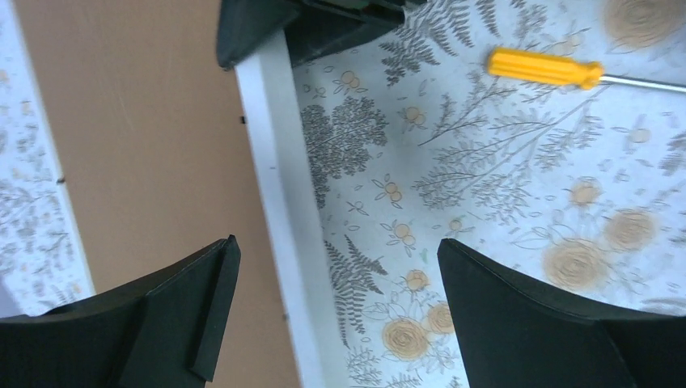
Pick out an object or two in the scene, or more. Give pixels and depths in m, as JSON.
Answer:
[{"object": "yellow screwdriver", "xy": [543, 68], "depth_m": 0.224}]

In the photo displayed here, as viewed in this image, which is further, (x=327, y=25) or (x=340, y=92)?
(x=340, y=92)

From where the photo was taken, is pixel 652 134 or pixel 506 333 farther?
pixel 652 134

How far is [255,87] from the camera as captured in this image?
184 millimetres

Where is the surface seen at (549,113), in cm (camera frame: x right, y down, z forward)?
(14.3, -5.9, 24.1)

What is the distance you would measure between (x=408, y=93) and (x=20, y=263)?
55.0 centimetres

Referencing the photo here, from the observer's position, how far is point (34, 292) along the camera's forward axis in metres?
0.465

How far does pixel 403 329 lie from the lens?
305 mm

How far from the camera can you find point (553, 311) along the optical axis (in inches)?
2.69

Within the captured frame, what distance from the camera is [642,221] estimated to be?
23.5 centimetres

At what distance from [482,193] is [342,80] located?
0.142m

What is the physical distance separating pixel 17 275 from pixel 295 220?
51.2 centimetres

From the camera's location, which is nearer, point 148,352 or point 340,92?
point 148,352

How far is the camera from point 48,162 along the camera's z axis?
411 mm

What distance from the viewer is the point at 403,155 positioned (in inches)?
10.95

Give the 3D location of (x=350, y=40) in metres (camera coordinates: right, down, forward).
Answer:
(0.003, -0.081, 0.178)

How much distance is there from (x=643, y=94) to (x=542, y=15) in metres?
0.083

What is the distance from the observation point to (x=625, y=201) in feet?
0.775
